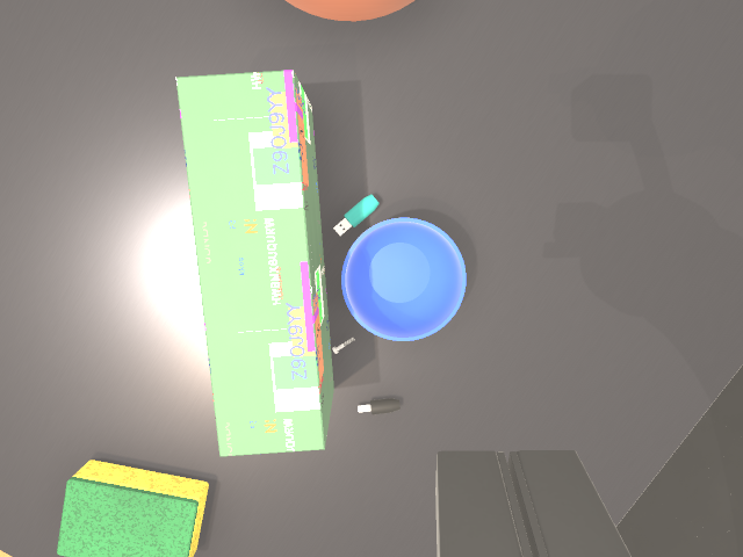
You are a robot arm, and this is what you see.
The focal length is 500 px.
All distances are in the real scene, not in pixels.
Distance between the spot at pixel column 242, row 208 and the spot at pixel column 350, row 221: 107 mm
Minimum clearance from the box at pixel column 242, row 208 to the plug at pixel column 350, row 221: 10 mm
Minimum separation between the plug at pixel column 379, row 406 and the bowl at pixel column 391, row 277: 62 mm
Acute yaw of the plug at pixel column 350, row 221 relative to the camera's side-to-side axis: 40°
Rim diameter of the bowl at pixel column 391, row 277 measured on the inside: 82 mm
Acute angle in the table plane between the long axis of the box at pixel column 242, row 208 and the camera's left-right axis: 86°
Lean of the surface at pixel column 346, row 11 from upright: 2°
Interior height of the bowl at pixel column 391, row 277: 40 mm
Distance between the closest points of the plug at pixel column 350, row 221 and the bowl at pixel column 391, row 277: 13 mm
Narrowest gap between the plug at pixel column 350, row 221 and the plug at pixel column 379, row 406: 134 mm
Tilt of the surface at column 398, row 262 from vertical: 90°
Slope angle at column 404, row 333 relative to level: 81°
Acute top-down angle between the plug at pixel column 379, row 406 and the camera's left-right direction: 6°
